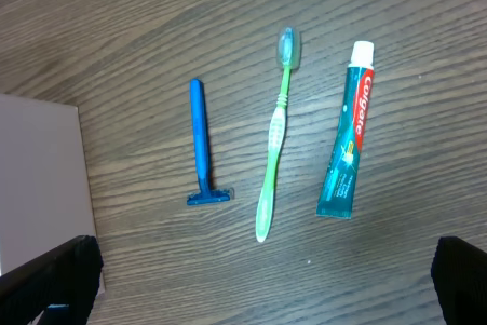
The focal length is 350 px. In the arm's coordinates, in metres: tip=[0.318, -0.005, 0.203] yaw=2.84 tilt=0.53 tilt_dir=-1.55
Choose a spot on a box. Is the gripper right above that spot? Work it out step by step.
Box: pixel (7, 204)
Where the gripper would land: (307, 185)
Offset right in the picture: about -0.226 m
Offset up in the picture: about -0.013 m
Picture right, in the arm's axes = (cos(yaw), sin(yaw)) = (cos(2.84), sin(2.84)) = (-0.955, 0.297)
Picture up, in the arm's axes = (-sin(yaw), cos(yaw)) = (-0.297, -0.955)
Move = offset right * picture right + offset up * picture up = -0.226 * (-0.955, 0.297) + (-0.013) * (-0.297, -0.955) = (0.220, -0.055) m
Target = tip + move = (0.318, -0.005) + (0.220, -0.055) = (0.538, -0.060) m
Distance to move = sqrt(0.220^2 + (-0.055)^2) = 0.227 m
Lined up (within 0.02 m)? 0.227 >= 0.02, so no
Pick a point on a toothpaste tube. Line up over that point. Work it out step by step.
Toothpaste tube: pixel (335, 204)
Where the gripper would land: (307, 185)
Offset right in the picture: about 0.023 m
Offset up in the picture: about -0.014 m
Picture right, in the arm's axes = (cos(yaw), sin(yaw)) = (cos(2.84), sin(2.84)) = (-0.955, 0.297)
Picture up, in the arm's axes = (-sin(yaw), cos(yaw)) = (-0.297, -0.955)
Move = offset right * picture right + offset up * picture up = 0.023 * (-0.955, 0.297) + (-0.014) * (-0.297, -0.955) = (-0.018, 0.020) m
Target = tip + move = (0.318, -0.005) + (-0.018, 0.020) = (0.300, 0.015) m
Distance to move = sqrt((-0.018)^2 + 0.020^2) = 0.027 m
Already lined up (within 0.02 m)? 0.027 >= 0.02, so no
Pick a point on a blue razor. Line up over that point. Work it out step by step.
Blue razor: pixel (211, 195)
Where the gripper would land: (307, 185)
Offset right in the picture: about -0.086 m
Offset up in the picture: about -0.010 m
Picture right, in the arm's axes = (cos(yaw), sin(yaw)) = (cos(2.84), sin(2.84)) = (-0.955, 0.297)
Picture up, in the arm's axes = (-sin(yaw), cos(yaw)) = (-0.297, -0.955)
Move = offset right * picture right + offset up * picture up = -0.086 * (-0.955, 0.297) + (-0.010) * (-0.297, -0.955) = (0.085, -0.016) m
Target = tip + move = (0.318, -0.005) + (0.085, -0.016) = (0.403, -0.021) m
Distance to move = sqrt(0.085^2 + (-0.016)^2) = 0.086 m
Already lined up (within 0.02 m)? 0.086 >= 0.02, so no
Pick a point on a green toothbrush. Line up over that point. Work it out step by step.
Green toothbrush: pixel (289, 38)
Where the gripper would land: (307, 185)
Offset right in the picture: about -0.014 m
Offset up in the picture: about 0.126 m
Picture right, in the arm's axes = (cos(yaw), sin(yaw)) = (cos(2.84), sin(2.84)) = (-0.955, 0.297)
Picture up, in the arm's axes = (-sin(yaw), cos(yaw)) = (-0.297, -0.955)
Move = offset right * picture right + offset up * picture up = -0.014 * (-0.955, 0.297) + 0.126 * (-0.297, -0.955) = (-0.024, -0.124) m
Target = tip + move = (0.318, -0.005) + (-0.024, -0.124) = (0.294, -0.129) m
Distance to move = sqrt((-0.024)^2 + (-0.124)^2) = 0.126 m
Already lined up (within 0.02 m)? 0.126 >= 0.02, so no
